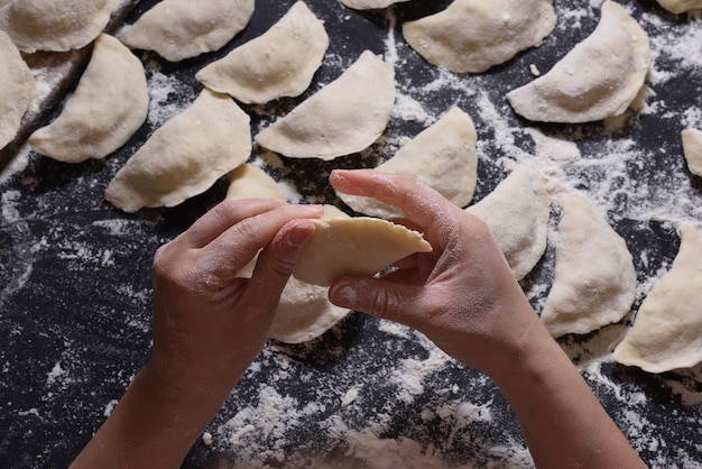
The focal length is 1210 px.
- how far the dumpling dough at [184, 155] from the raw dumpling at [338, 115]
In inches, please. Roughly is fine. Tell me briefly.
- That's roughly 4 inches.
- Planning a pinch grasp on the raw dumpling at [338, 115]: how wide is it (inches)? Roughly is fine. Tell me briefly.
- 2 inches wide.
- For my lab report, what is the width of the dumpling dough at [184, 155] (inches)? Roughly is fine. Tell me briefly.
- About 2 inches.
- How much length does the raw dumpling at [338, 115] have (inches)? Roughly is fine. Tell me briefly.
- Probably 4 inches.
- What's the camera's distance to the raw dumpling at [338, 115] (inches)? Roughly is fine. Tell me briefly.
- Depth: 30 inches.
